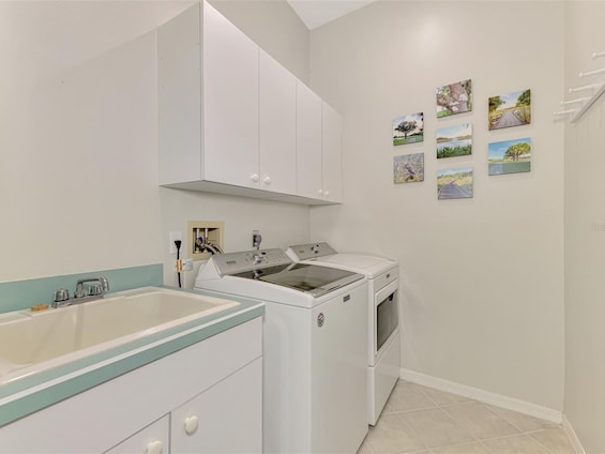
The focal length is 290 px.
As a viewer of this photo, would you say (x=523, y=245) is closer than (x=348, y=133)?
Yes

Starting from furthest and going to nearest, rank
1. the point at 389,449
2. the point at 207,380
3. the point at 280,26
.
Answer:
1. the point at 280,26
2. the point at 389,449
3. the point at 207,380

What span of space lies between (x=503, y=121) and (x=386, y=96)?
890 mm

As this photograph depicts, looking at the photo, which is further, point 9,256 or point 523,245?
point 523,245

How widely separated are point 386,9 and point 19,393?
318 cm

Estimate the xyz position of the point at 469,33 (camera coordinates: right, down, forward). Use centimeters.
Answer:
(121, -141, 219)

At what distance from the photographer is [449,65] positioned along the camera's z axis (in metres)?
2.26

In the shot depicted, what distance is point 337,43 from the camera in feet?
8.95

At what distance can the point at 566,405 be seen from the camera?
1884 millimetres

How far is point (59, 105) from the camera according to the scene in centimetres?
110

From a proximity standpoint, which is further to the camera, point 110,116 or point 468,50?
point 468,50

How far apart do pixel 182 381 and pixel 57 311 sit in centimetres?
57

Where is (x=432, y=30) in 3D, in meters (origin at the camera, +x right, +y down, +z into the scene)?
(1.00, -1.53, 2.32)

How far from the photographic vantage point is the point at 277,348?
133cm

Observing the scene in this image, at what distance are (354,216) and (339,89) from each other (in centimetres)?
120

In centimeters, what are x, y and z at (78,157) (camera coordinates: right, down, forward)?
(-94, -29, 116)

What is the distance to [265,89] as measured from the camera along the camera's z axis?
1.71 meters

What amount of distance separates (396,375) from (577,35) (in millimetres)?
2432

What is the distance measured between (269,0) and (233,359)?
8.52 ft

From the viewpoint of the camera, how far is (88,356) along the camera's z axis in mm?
650

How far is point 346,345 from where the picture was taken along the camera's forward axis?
4.99 feet

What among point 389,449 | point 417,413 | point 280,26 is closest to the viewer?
point 389,449

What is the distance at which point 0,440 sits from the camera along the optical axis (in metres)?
0.48
